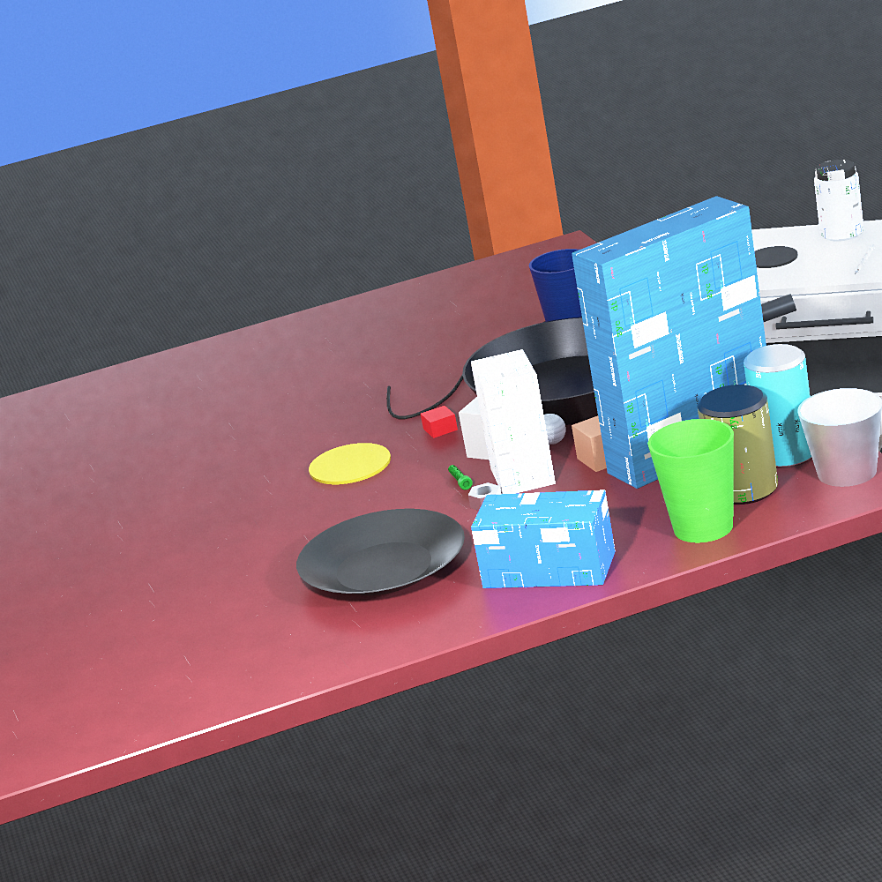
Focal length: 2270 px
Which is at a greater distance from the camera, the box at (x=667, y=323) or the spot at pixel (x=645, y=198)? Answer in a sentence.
Between the spot at pixel (x=645, y=198) and the box at (x=667, y=323), the one that lies farther from the camera is the spot at pixel (x=645, y=198).
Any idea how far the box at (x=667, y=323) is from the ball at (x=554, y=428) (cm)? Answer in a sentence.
The box at (x=667, y=323) and the ball at (x=554, y=428) are 23 cm apart.
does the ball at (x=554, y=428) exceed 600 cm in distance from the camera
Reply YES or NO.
NO
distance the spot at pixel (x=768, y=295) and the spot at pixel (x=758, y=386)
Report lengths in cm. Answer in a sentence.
A straight line from the spot at pixel (x=768, y=295) to the spot at pixel (x=758, y=386) would be 136 cm long.
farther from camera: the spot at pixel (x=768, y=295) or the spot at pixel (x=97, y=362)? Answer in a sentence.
Given the spot at pixel (x=768, y=295) and the spot at pixel (x=97, y=362), the farther one from the lens is the spot at pixel (x=97, y=362).
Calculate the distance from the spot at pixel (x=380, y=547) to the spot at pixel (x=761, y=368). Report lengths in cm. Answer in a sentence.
A straight line from the spot at pixel (x=380, y=547) to the spot at pixel (x=761, y=368) would be 45 cm long.
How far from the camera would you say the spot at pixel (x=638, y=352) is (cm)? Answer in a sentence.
Measured from the camera, the spot at pixel (x=638, y=352) is 244 cm away.
